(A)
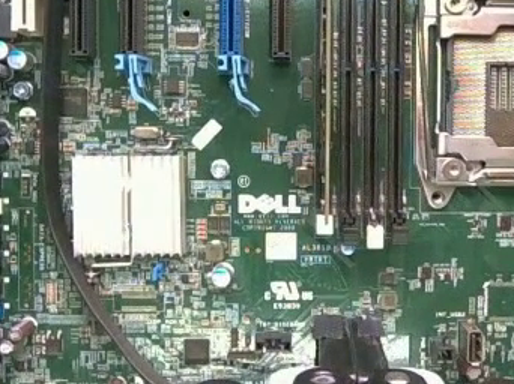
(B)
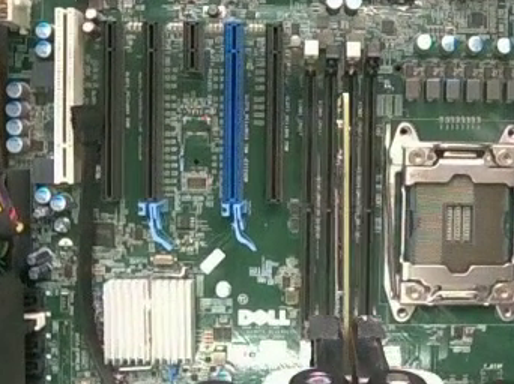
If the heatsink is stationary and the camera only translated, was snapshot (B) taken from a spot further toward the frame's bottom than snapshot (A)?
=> No.
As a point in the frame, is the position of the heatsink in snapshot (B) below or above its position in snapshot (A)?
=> Below.
